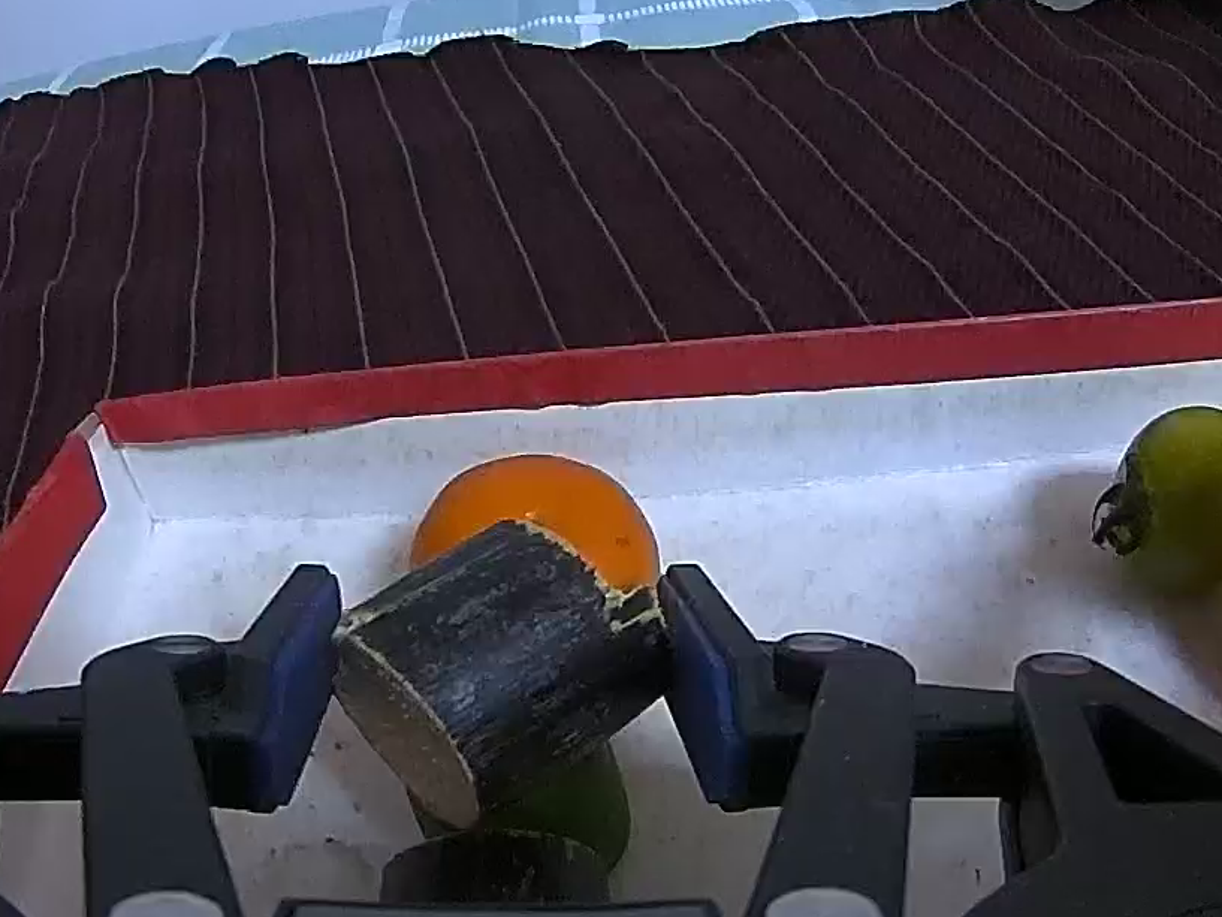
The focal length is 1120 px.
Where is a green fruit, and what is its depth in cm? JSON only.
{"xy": [1194, 498], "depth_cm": 16.6}
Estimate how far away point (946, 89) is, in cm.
36.2
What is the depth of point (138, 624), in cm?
21.8
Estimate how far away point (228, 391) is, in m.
0.223
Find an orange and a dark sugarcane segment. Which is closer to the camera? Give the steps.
Orange: pixel (554, 491), depth ~ 18.8 cm
Dark sugarcane segment: pixel (479, 673), depth ~ 12.7 cm
Compare the depths: 12.7 < 18.8
Closer: dark sugarcane segment
